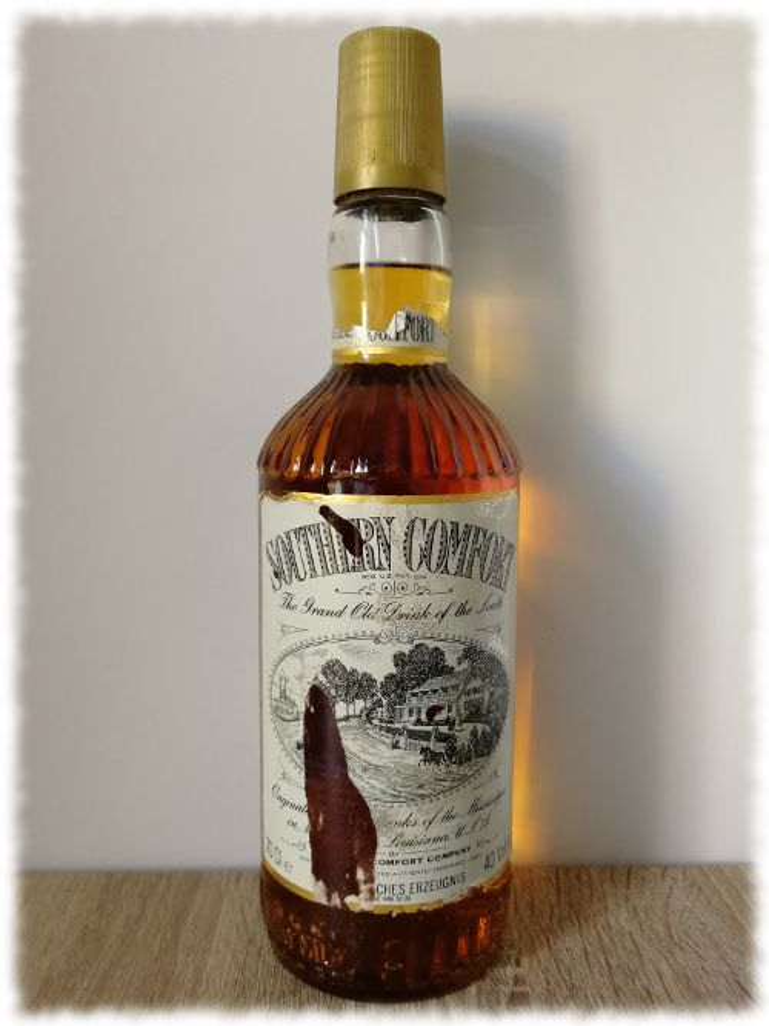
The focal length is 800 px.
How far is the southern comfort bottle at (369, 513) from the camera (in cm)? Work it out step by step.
Endpoints: (387, 30), (387, 996)
Physical size: about 31.5 cm
Apparent size = 996 - 30 = 966 px
Depth = focal length * physical size / apparent size = 800 * 31.5 / 966 = 26.1 cm
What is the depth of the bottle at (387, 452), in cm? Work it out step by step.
Endpoints: (387, 30), (387, 996)
Physical size: about 31.5 cm
Apparent size = 996 - 30 = 966 px
Depth = focal length * physical size / apparent size = 800 * 31.5 / 966 = 26.1 cm
